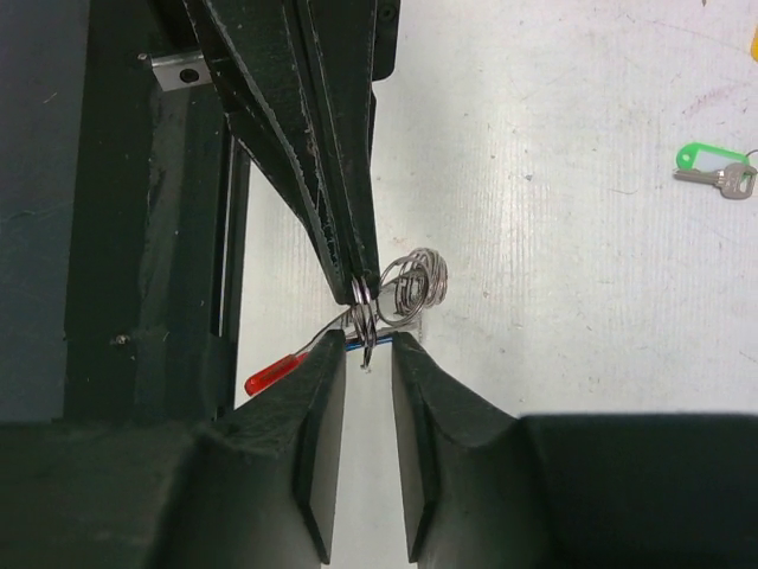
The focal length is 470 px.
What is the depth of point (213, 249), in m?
0.385
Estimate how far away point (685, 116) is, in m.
0.339
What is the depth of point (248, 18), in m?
0.098
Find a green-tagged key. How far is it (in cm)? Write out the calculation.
Position in the image: (695, 157)
Endpoints: (678, 154), (748, 162)
Size in the image = sqrt((748 - 678)**2 + (162 - 154)**2) = 70 px
Real size ~ 4.8 cm
Depth = focal length * real size / size in the image = 470 * 4.8 / 70 = 32.2 cm
